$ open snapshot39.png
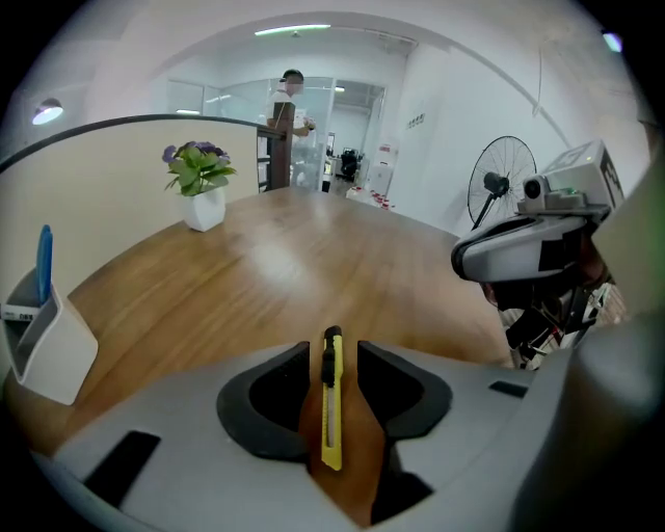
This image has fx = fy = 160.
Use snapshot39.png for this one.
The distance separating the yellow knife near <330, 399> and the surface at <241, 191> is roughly 0.886 m.
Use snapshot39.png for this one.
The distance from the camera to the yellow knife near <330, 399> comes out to 0.083 m.
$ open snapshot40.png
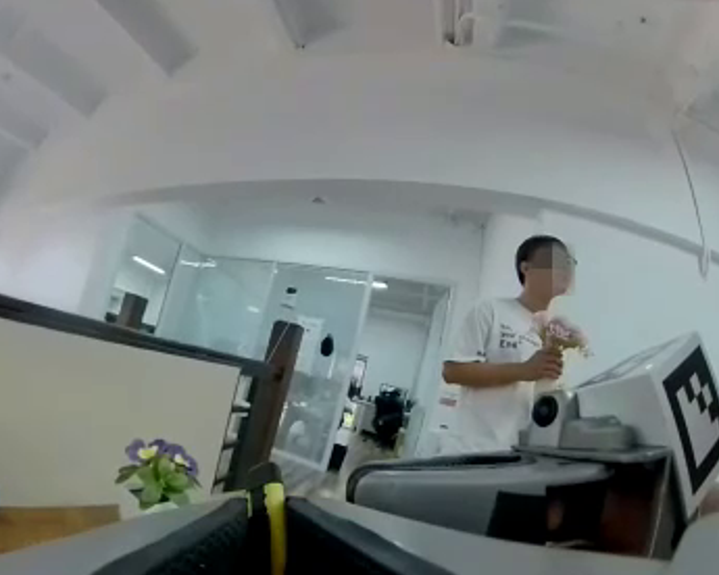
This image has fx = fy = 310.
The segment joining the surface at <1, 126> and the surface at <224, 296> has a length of 3.739 m.
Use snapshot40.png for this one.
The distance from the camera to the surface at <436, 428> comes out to 2.375 m.
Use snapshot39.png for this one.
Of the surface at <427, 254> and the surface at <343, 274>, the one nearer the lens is the surface at <343, 274>.
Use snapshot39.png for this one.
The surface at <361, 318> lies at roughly 0.147 m from the camera.
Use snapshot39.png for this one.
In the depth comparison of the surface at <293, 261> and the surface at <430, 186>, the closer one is the surface at <293, 261>.
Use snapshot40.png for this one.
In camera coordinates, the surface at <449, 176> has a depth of 1.739 m.
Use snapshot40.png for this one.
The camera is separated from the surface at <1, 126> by 2.094 m.
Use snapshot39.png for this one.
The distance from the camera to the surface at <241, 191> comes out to 0.687 m.
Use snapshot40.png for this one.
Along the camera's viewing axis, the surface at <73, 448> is 0.377 m out.
